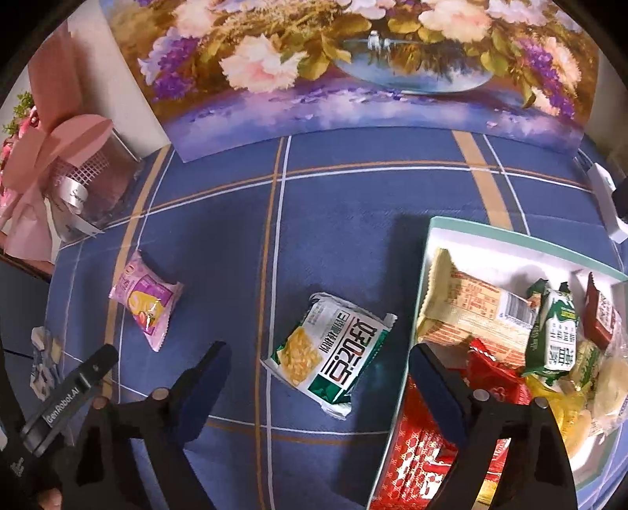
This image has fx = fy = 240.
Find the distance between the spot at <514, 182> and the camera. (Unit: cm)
17.8 centimeters
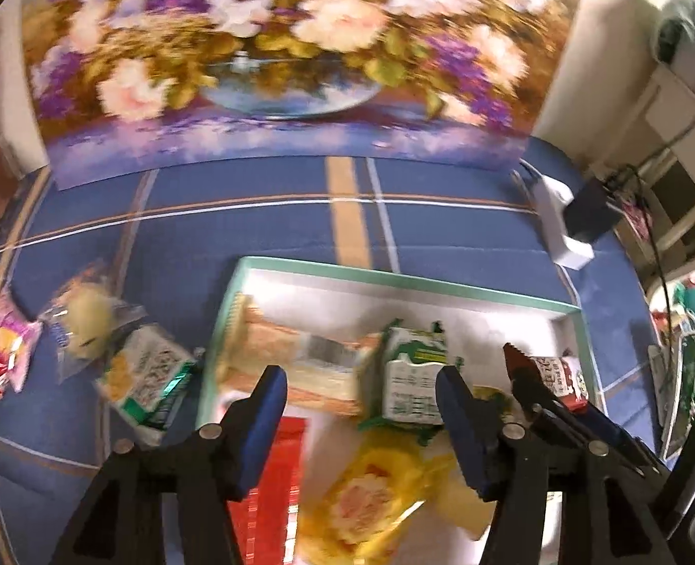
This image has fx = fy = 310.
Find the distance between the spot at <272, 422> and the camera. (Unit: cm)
9.2 centimeters
